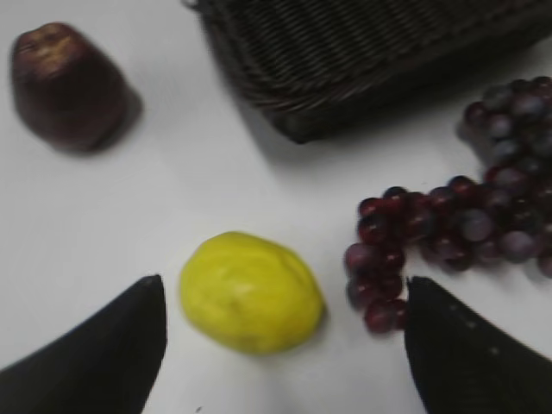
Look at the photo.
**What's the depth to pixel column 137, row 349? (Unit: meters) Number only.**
0.100

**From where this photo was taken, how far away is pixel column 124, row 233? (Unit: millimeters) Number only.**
283

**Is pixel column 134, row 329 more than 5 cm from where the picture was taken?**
Yes.

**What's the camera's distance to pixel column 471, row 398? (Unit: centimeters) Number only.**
8.3

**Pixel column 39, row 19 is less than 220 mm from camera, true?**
No.

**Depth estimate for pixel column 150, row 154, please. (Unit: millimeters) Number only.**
307

